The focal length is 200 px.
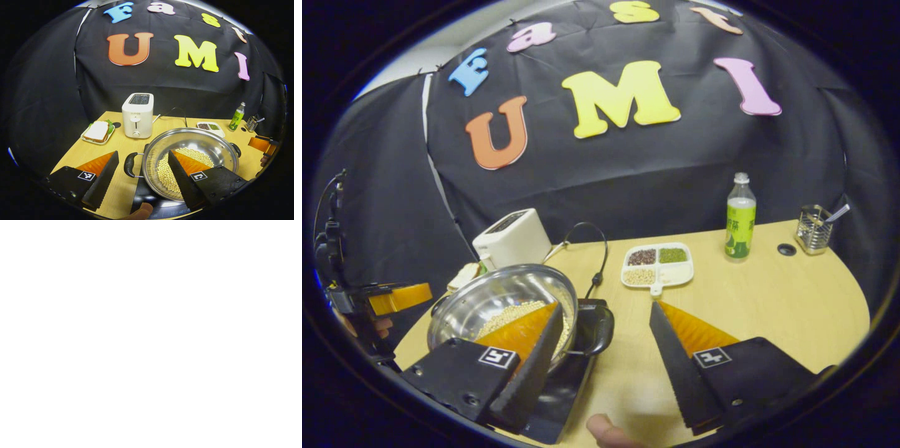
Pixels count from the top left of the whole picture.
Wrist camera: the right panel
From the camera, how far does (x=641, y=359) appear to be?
0.23 metres

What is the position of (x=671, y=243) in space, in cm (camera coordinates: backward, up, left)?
(-49.7, -5.7, -18.5)

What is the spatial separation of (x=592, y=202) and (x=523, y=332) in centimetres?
63.2

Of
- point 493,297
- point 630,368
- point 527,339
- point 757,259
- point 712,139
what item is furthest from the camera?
point 712,139

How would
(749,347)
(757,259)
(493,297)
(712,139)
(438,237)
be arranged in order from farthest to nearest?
(438,237) > (712,139) > (757,259) > (493,297) > (749,347)

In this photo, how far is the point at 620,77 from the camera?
0.50 metres

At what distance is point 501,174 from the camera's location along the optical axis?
0.71 m

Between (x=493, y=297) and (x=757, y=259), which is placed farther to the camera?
(x=757, y=259)

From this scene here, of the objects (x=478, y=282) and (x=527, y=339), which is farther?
(x=478, y=282)

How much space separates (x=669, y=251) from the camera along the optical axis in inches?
18.48

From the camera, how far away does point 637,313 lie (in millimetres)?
326

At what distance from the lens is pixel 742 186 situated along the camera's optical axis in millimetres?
307

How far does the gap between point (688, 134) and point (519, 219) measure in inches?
22.94

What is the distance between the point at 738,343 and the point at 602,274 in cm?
40.3

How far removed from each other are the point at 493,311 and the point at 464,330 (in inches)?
2.68

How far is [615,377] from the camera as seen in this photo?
20.6 centimetres

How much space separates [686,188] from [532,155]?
55.1cm

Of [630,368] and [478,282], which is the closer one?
[630,368]

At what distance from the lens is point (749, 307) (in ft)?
0.82

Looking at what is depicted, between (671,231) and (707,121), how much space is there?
452 millimetres

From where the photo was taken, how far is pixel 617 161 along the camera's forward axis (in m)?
0.63

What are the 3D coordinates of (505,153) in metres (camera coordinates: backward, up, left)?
(-0.670, 0.307, 0.365)

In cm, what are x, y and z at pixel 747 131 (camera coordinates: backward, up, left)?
(-45.8, 34.9, -47.4)
